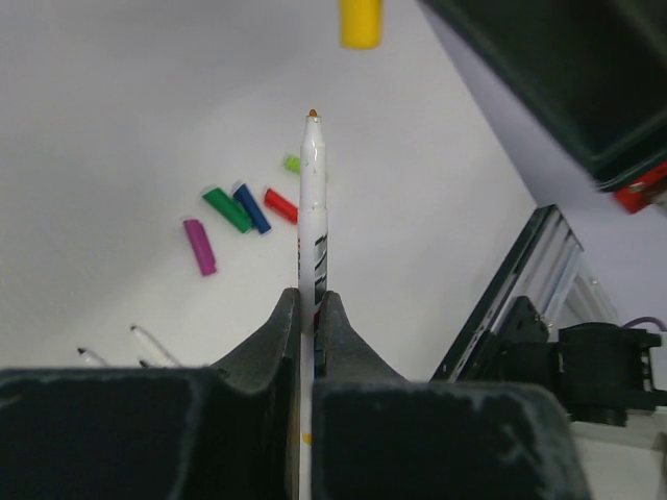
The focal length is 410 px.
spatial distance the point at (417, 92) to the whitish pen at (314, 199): 41.6 centimeters
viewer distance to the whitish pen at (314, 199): 12.7 centimeters
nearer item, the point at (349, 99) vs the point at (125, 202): The point at (125, 202)
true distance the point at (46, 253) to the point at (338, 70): 31.5 centimeters
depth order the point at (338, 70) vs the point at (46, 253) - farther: The point at (338, 70)
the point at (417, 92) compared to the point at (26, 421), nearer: The point at (26, 421)
